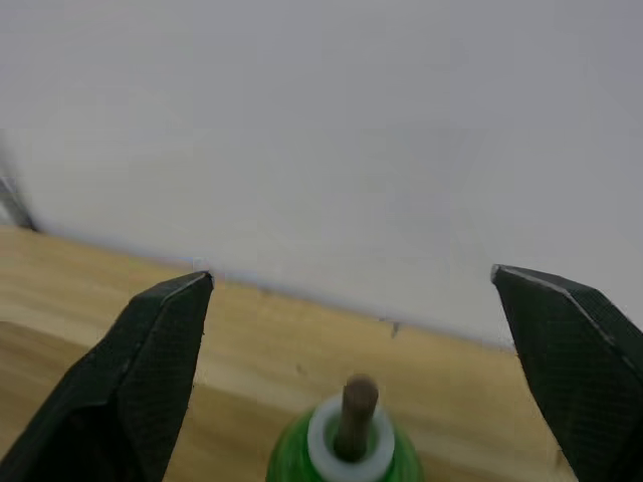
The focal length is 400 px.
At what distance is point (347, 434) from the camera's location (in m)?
0.089

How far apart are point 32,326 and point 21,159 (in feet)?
0.308

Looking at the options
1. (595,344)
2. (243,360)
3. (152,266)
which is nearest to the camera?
(595,344)

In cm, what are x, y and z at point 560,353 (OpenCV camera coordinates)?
(4.5, 2.1, 7.4)

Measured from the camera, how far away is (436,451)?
13.8cm

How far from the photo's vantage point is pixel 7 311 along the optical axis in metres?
0.183

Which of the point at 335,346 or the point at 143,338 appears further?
the point at 335,346

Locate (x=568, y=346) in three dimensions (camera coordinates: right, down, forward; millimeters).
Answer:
(45, 19, 72)

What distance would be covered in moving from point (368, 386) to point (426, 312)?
9.5 centimetres

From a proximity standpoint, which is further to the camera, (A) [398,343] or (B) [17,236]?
(B) [17,236]

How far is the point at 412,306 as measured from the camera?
0.592 ft

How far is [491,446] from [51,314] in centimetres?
19.6

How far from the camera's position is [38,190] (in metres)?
0.220

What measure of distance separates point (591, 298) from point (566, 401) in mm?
19

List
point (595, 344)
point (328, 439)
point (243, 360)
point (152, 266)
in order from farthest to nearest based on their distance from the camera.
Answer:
1. point (152, 266)
2. point (243, 360)
3. point (328, 439)
4. point (595, 344)

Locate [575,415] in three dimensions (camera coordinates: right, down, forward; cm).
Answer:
(4.5, 3.1, 6.9)

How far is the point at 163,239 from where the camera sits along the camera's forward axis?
21.0cm

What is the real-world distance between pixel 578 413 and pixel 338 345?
112mm

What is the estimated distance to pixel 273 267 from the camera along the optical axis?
195mm

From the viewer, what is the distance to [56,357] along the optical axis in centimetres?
16.5

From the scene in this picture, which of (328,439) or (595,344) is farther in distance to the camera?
(328,439)

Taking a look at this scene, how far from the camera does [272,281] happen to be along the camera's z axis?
0.201m
